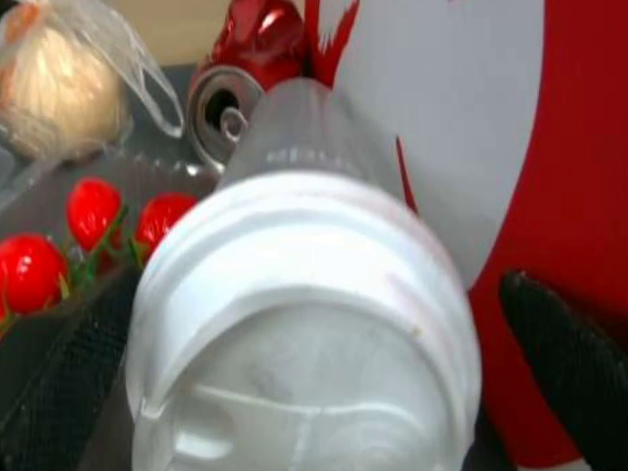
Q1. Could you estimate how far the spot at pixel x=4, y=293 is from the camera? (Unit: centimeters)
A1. around 17.3 cm

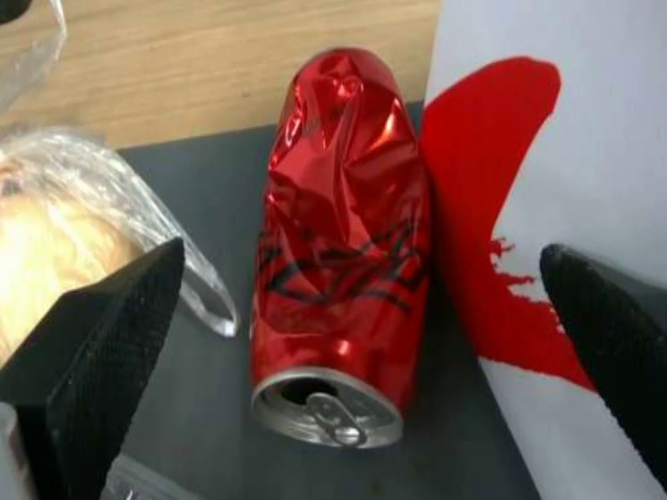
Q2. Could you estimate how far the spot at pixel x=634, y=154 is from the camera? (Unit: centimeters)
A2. around 9.8 cm

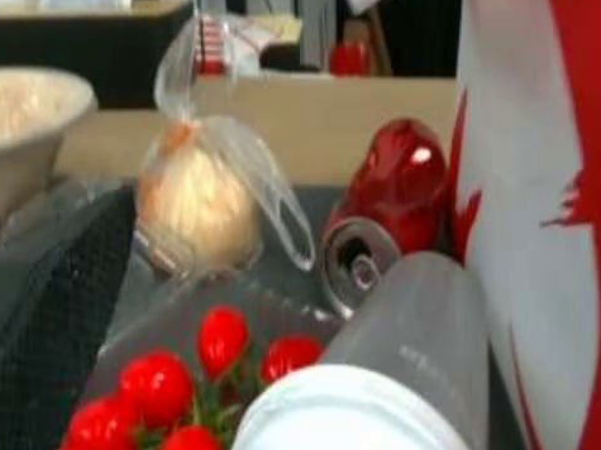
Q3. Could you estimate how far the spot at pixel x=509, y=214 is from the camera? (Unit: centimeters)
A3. around 24.4 cm

